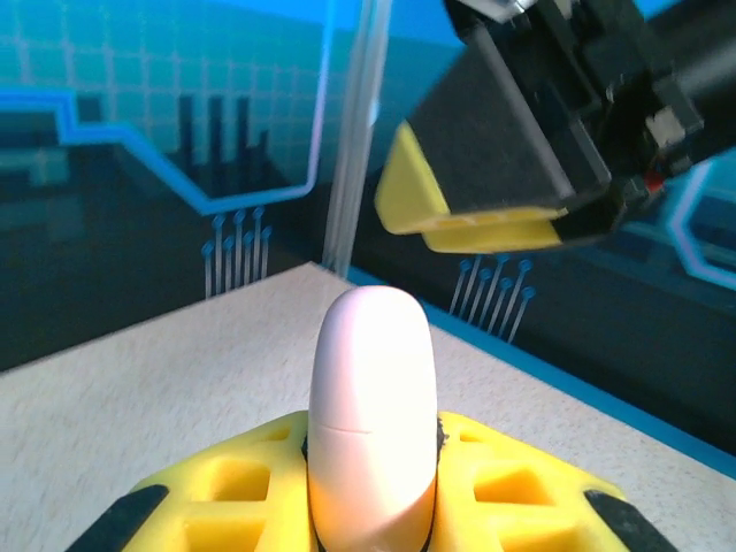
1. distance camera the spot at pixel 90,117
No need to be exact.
46 centimetres
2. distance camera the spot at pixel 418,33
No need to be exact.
68 centimetres
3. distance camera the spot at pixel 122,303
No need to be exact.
57 centimetres
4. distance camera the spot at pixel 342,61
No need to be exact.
72 centimetres
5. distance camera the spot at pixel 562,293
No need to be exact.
65 centimetres
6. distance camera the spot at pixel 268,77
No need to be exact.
62 centimetres
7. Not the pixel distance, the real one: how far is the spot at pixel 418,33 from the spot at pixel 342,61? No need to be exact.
13 centimetres
